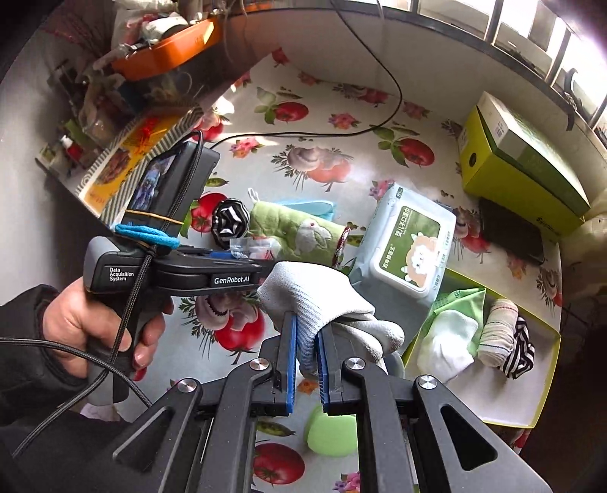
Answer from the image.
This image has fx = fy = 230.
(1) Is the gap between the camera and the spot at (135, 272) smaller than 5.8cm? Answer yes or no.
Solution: no
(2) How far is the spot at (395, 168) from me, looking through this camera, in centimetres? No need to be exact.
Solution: 33cm
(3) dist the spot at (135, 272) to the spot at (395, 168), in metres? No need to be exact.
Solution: 0.36m
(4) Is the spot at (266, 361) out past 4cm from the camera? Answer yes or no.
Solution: yes
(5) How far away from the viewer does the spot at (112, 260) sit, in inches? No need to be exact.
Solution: 4in
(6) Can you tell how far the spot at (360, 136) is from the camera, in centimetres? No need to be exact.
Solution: 36cm
